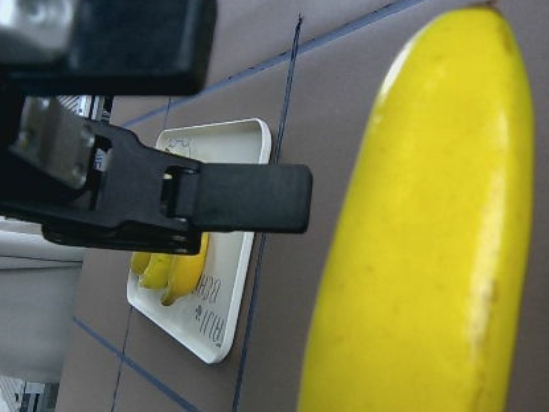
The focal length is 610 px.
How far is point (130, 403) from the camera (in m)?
0.87
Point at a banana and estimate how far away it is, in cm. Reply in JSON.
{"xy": [404, 380], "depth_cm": 10.9}
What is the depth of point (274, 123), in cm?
64.4
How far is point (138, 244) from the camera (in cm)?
24.4
